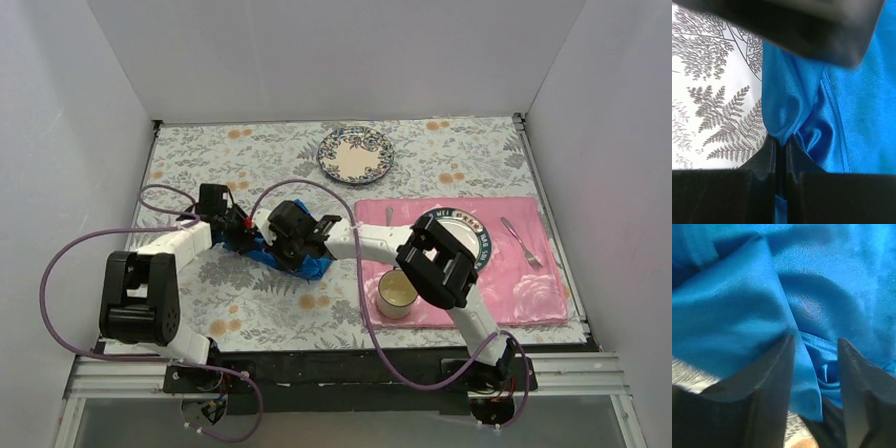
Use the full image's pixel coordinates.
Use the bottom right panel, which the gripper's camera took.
The left-right offset of the napkin located at column 861, row 251 with respect to the end effector is 2.9 cm right.
The gripper's remaining advance to be level with the napkin located at column 861, row 251 is 5.3 cm.
